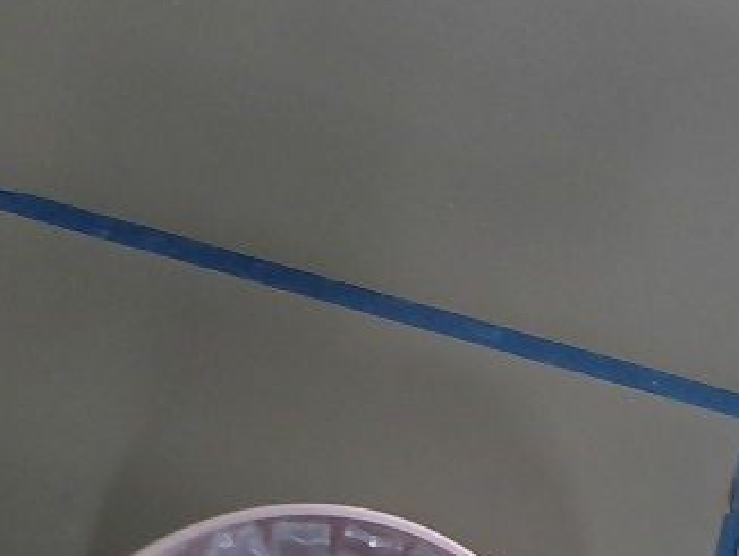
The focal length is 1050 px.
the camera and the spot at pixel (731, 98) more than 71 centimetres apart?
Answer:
No.
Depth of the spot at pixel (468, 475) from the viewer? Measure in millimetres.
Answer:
444
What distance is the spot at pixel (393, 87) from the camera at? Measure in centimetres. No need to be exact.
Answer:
45
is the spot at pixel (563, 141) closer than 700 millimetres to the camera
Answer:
Yes.
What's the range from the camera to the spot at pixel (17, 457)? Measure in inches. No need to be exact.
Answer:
18
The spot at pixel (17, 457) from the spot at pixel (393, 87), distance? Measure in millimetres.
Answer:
219
